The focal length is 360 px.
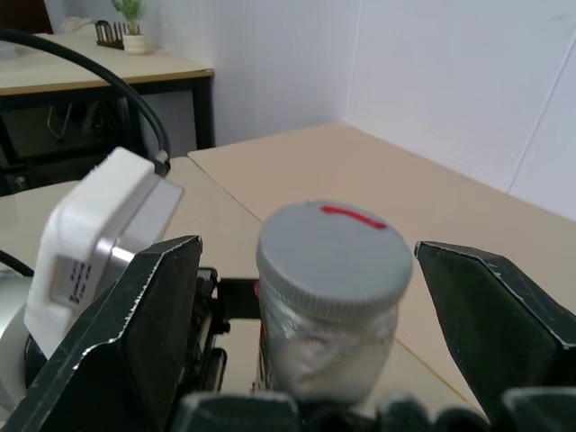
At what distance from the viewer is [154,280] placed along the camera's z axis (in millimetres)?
69

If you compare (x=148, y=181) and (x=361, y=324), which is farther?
(x=148, y=181)

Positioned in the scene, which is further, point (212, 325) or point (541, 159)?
point (541, 159)

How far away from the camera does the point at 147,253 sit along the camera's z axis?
7.9 centimetres

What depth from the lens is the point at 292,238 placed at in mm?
87

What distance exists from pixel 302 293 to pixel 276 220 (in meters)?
0.027

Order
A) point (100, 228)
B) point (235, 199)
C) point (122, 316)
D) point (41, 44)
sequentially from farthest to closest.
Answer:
point (235, 199)
point (41, 44)
point (100, 228)
point (122, 316)

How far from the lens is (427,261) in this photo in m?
0.092

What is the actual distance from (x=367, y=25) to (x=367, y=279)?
78.0 centimetres

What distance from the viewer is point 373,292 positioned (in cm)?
7.9

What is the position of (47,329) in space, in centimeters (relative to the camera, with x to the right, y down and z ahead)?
(-7.0, 3.4, 10.3)

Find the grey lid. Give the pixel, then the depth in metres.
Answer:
(335, 256), 0.083 metres

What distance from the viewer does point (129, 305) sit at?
0.062 meters

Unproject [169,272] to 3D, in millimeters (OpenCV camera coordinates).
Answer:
(-25, 12, 78)

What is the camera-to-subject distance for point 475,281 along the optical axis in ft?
0.250

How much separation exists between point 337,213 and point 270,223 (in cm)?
1.8

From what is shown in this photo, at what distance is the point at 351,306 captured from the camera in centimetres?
7.5

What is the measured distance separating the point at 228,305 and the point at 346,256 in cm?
9.6
